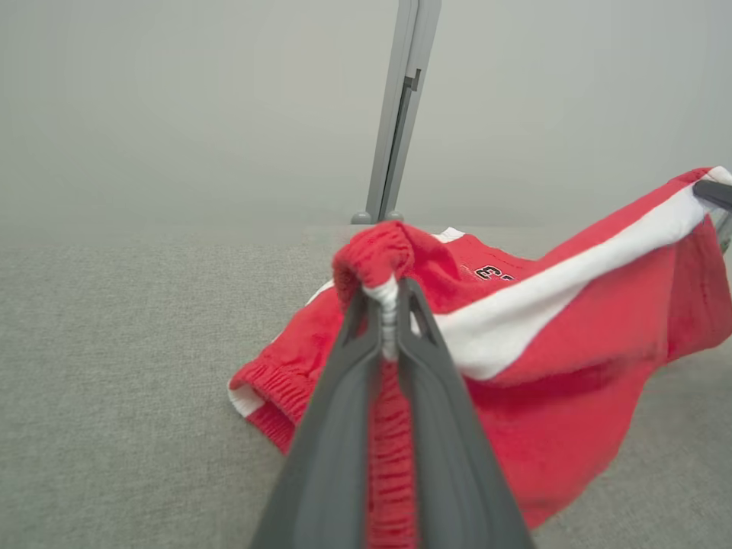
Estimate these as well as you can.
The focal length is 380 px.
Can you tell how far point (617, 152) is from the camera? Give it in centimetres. roughly 77.5 centimetres
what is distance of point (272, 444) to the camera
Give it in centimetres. roughly 19.1 centimetres
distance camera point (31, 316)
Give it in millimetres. roughly 241 millimetres
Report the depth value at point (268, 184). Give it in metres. roughly 0.646 metres
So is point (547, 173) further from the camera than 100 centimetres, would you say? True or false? false
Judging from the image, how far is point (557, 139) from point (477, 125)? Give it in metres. roughly 0.189 metres
